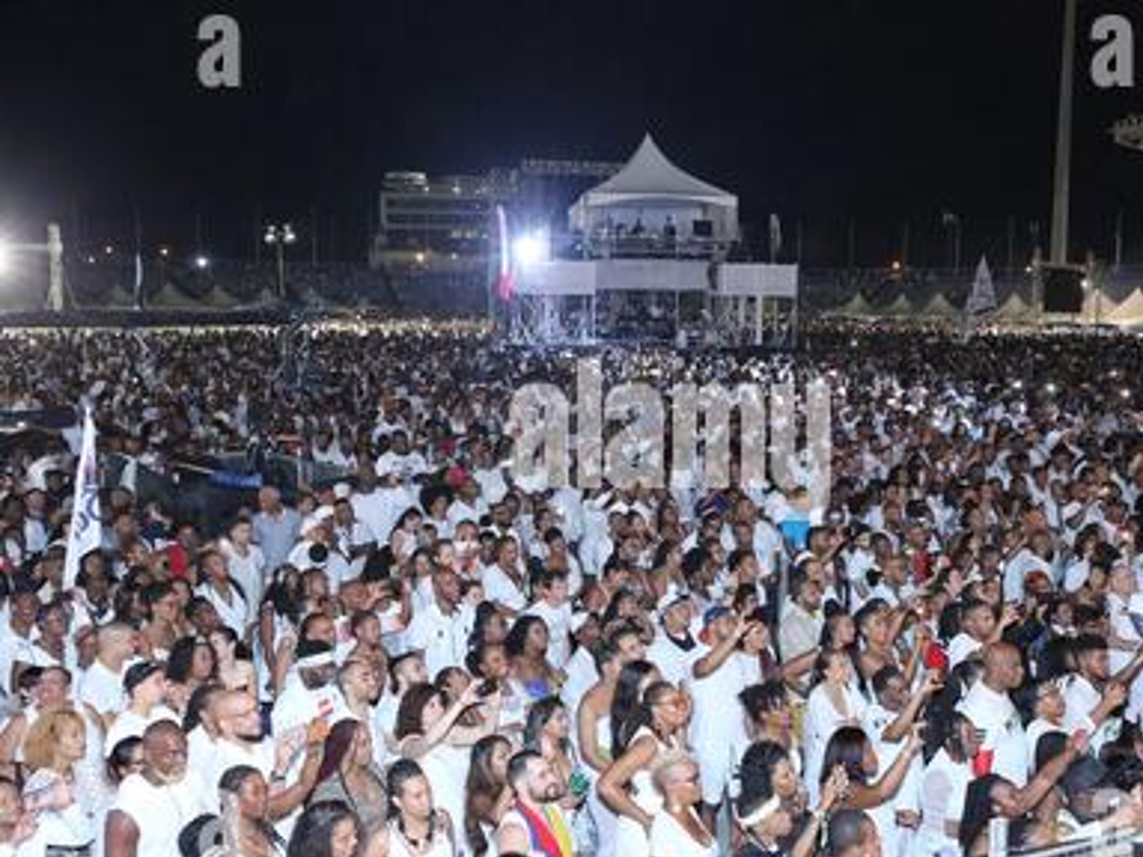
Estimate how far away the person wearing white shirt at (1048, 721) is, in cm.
509.4
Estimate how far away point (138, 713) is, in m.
4.92
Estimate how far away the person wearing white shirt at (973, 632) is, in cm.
626.2
